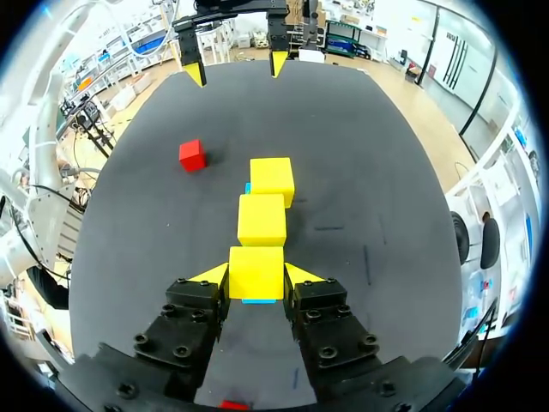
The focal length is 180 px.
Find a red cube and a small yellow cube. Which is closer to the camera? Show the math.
Red cube: at (191, 154), depth ~ 22.2 cm
Small yellow cube: at (262, 214), depth ~ 11.3 cm
Depths: 11.3 < 22.2
Answer: small yellow cube
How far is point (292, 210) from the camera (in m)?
0.209
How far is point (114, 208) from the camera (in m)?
0.222
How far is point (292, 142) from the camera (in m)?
0.261
